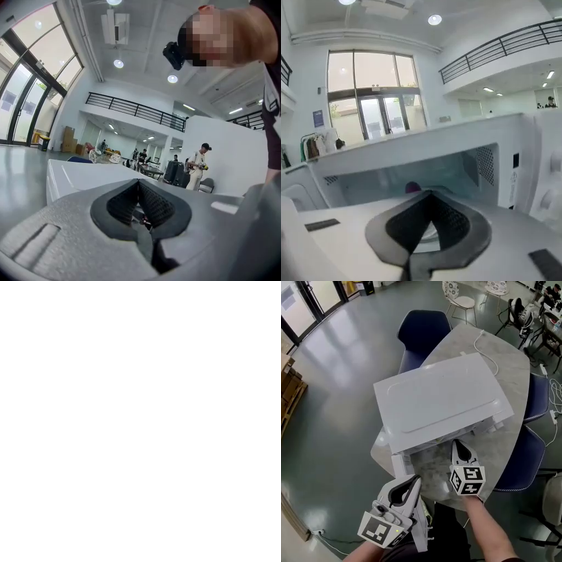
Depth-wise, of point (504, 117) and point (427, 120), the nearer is point (504, 117).
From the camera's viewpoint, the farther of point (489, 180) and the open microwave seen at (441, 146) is point (489, 180).
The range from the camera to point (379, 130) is 344 cm.
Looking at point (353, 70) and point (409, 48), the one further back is point (409, 48).
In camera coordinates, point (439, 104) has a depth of 438 cm.
